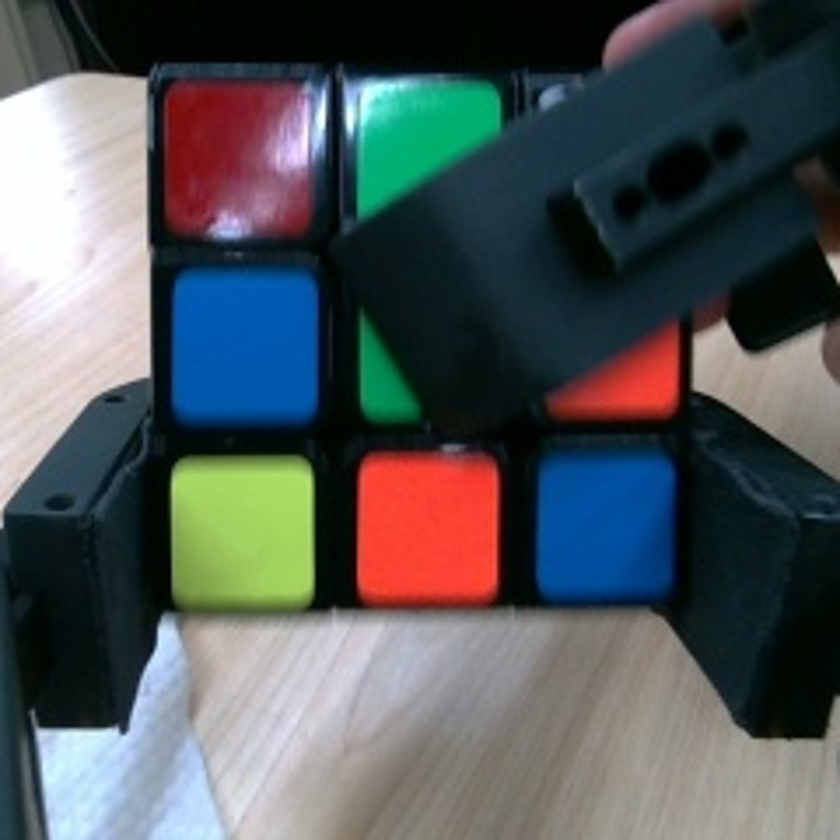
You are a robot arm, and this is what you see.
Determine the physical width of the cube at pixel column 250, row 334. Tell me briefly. Roughly 1.5 cm.
